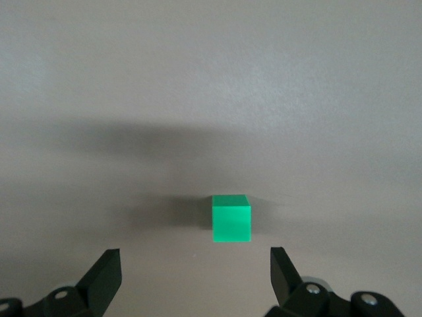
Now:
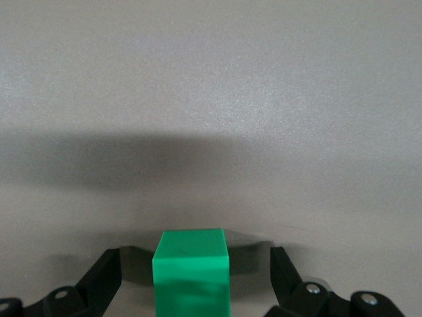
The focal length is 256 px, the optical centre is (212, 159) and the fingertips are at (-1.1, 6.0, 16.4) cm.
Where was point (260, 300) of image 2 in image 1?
[266, 233]
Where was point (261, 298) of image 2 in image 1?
[267, 232]
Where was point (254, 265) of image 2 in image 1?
[259, 214]
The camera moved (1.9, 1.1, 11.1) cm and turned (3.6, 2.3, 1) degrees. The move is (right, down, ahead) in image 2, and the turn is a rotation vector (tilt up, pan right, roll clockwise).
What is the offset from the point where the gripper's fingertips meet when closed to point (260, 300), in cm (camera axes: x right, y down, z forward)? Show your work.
In image 1: (266, 233)
Lens distortion: small
Without the rotation = (266, 233) rotated by (-3.6, -2.3, -1) degrees = (258, 249)
Parallax in y = 249 - 300 = -51 px
Pixels from centre = 249 - 159 = 90 px
Depth = (focal length * move down - pixels from centre * move ahead) / parallax = (256 * 1.1 - 90 * 11.1) / (-51) = (281.6 - 999) / (-51) = -717.4 / (-51) = 14.1 cm
Right of the camera = (x - centre x) * depth / focal length = (260 - 212) * 14.1 / 256 = 2.6 cm
Down from the camera = (y - centre y) * depth / focal length = (300 - 159) * 14.1 / 256 = 7.8 cm
Offset = (right, down, depth) - fingertips = (2.6, 7.8, 14.1) - (-1.1, 6.0, 16.4) = (3.7, 1.8, -2.3) cm
Between the fingers? maybe
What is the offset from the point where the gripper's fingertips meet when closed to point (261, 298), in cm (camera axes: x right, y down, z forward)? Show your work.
In image 1: (267, 232)
Lens distortion: small
Without the rotation = (267, 232) rotated by (-3.6, -2.3, -1) degrees = (259, 248)
Parallax in y = 248 - 298 = -50 px
Pixels from centre = 248 - 159 = 89 px
Depth = (focal length * move down - pixels from centre * move ahead) / parallax = (256 * 1.1 - 89 * 11.1) / (-50) = (281.6 - 987.9) / (-50) = -706.3 / (-50) = 14.1 cm
Right of the camera = (x - centre x) * depth / focal length = (261 - 212) * 14.1 / 256 = 2.7 cm
Down from the camera = (y - centre y) * depth / focal length = (298 - 159) * 14.1 / 256 = 7.7 cm
Offset = (right, down, depth) - fingertips = (2.7, 7.7, 14.1) - (-1.1, 6.0, 16.4) = (3.8, 1.7, -2.3) cm
Between the fingers? maybe
